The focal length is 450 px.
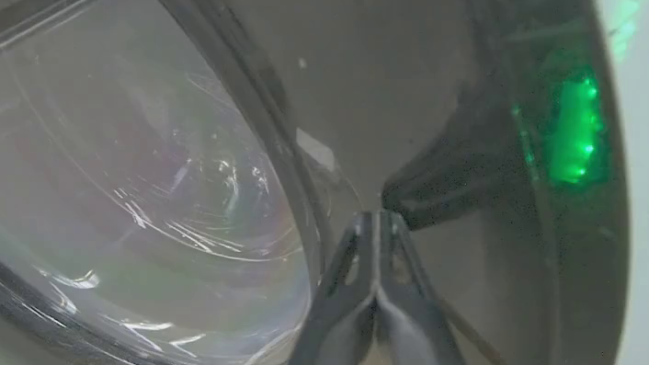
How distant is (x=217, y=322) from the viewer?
32.0 cm

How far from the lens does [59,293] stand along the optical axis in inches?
13.57

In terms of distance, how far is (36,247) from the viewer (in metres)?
0.344

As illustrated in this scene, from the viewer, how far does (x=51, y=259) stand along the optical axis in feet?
1.136

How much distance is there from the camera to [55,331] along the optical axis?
339 millimetres

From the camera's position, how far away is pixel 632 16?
10.0 cm

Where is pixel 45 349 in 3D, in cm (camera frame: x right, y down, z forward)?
(-20.3, 12.2, 33.7)

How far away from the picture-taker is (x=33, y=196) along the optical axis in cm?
33.6

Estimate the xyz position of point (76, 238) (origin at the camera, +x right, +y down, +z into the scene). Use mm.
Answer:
(-182, 42, 346)

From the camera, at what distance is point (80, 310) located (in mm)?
343

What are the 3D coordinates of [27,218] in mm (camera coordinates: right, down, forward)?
(-214, 26, 340)

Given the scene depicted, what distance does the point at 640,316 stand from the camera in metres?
0.144
